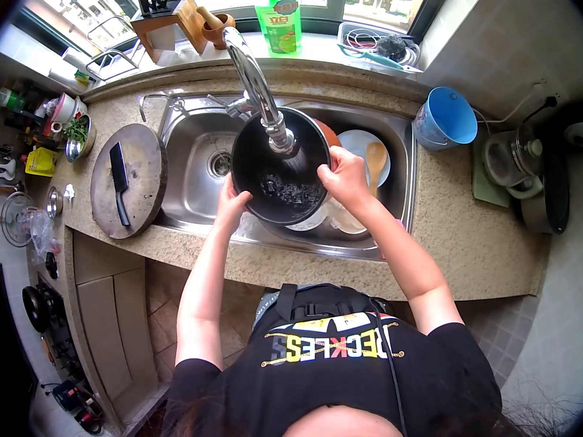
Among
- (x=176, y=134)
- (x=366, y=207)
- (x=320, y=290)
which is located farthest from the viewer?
(x=176, y=134)

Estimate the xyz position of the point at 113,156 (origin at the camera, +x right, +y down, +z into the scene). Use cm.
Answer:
(-60.7, -20.5, 56.3)

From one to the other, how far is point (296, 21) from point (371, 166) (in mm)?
470

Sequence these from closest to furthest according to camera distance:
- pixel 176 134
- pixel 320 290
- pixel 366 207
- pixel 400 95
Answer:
pixel 366 207, pixel 320 290, pixel 400 95, pixel 176 134

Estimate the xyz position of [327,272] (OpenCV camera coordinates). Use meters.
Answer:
(0.091, 0.138, 0.557)

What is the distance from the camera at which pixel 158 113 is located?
0.599m

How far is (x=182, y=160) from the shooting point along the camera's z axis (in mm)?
752

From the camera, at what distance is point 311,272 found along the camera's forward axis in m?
0.557

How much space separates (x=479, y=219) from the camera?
20.66 inches

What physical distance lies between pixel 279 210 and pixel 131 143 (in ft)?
1.756

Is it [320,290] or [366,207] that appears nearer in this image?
[366,207]

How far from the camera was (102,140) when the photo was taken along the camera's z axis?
2.019ft

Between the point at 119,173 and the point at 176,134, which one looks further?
the point at 176,134

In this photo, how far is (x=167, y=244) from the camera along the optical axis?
583 mm

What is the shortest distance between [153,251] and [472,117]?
0.971 meters

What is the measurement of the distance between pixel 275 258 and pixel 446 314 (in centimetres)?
41.1

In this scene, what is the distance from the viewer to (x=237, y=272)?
1.872ft

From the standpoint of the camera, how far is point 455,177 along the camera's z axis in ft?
1.733

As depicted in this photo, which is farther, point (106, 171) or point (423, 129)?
point (106, 171)

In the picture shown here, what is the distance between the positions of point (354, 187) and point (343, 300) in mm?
210

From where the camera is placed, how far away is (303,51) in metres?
0.476

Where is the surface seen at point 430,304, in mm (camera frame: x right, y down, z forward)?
(211, 133, 278)

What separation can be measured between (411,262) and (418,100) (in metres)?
0.493
